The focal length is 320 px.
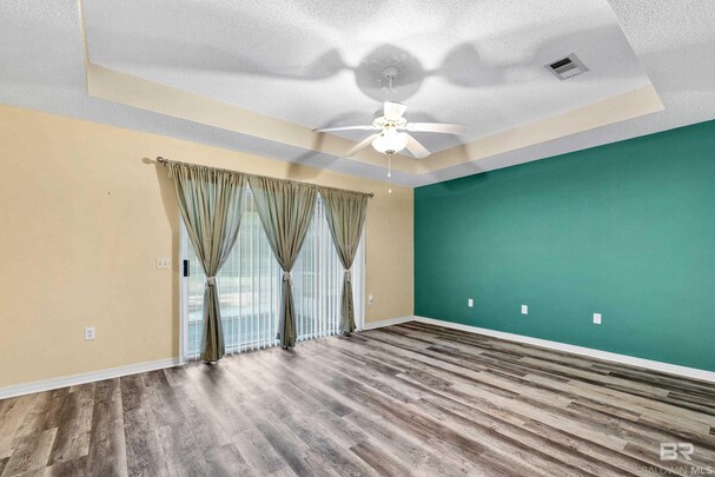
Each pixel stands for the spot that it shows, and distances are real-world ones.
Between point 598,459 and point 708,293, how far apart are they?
2.55 m

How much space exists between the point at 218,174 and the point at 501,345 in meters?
4.32

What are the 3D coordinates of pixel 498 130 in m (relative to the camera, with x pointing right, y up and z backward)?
(1.81, 1.39, -4.07)

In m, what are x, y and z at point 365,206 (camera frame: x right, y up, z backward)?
(0.14, 0.53, -5.33)

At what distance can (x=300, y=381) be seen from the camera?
3158mm

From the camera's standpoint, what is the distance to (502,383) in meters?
3.08

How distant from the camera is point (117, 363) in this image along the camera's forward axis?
3.26 m

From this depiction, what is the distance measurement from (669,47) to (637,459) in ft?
8.72

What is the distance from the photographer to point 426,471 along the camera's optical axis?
6.00ft

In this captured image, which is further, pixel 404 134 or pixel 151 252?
pixel 151 252

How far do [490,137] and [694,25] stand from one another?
2.37m

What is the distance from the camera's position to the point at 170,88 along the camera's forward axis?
121 inches

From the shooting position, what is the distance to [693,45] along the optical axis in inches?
81.8

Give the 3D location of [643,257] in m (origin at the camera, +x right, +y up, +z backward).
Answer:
(3.25, -0.22, -3.55)

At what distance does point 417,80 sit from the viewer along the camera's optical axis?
115 inches

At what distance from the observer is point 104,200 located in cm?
326

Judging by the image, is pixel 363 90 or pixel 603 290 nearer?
pixel 363 90

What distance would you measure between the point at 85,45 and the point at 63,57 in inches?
8.1

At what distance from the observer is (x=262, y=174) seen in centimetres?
426

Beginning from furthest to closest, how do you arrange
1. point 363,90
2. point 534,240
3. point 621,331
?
point 534,240 > point 621,331 > point 363,90

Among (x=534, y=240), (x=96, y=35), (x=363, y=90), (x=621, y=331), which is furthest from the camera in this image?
(x=534, y=240)

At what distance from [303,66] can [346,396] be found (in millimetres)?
2877
